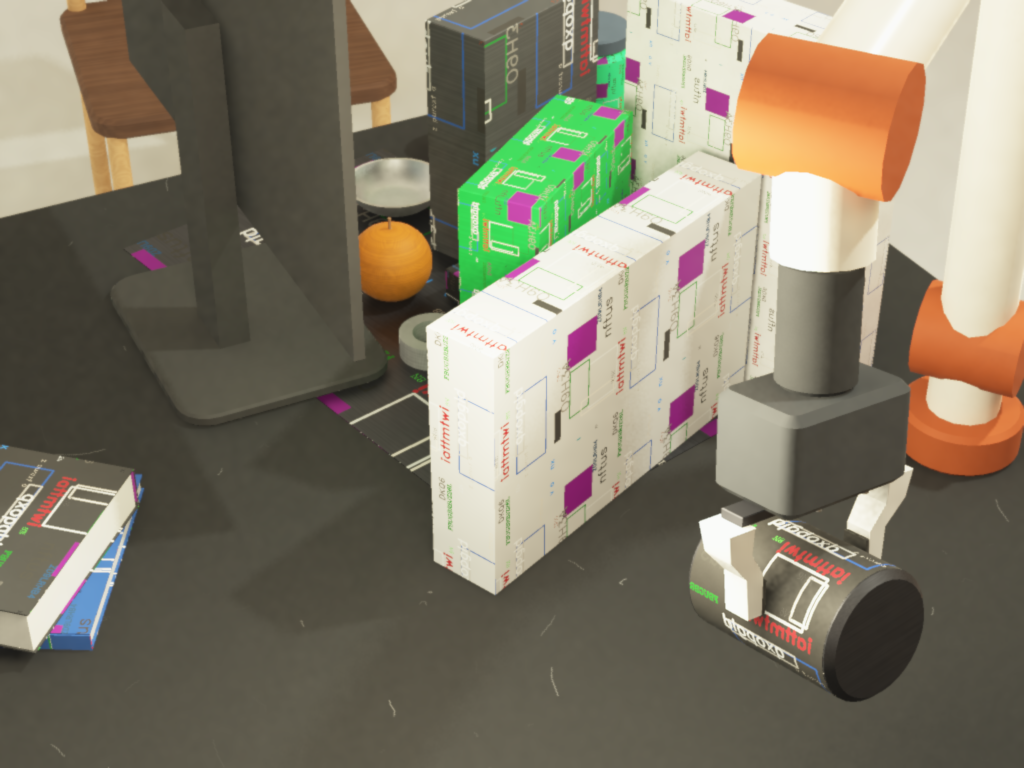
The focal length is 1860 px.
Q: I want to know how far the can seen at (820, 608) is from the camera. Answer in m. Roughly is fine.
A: 0.9 meters
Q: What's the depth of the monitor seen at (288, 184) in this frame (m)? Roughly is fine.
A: 1.3 meters
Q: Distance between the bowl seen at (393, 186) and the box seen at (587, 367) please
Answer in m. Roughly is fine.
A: 0.5 meters
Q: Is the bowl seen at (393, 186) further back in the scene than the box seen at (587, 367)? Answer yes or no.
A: yes
